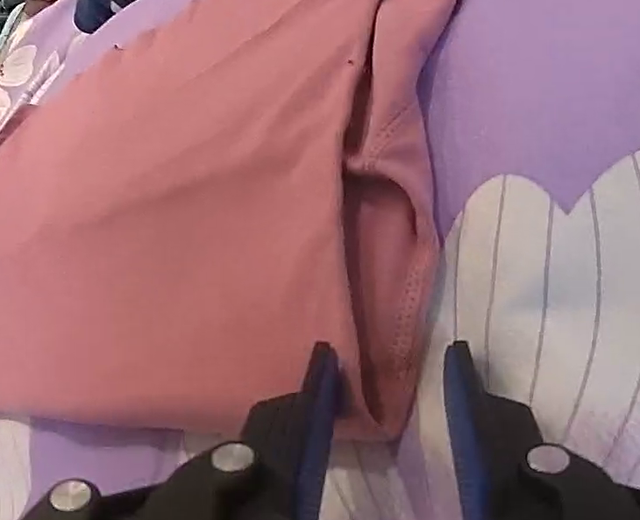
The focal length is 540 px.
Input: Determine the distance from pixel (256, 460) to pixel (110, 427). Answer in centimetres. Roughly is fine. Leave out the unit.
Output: 12
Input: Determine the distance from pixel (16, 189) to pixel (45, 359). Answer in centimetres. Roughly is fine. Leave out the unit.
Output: 18
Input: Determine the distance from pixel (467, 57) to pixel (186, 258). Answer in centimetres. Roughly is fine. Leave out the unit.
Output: 12
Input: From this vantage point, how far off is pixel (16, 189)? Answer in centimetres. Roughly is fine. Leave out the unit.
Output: 34
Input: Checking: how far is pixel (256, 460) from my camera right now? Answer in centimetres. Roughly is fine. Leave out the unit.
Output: 8
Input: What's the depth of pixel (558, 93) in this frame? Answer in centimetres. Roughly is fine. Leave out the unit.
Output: 13
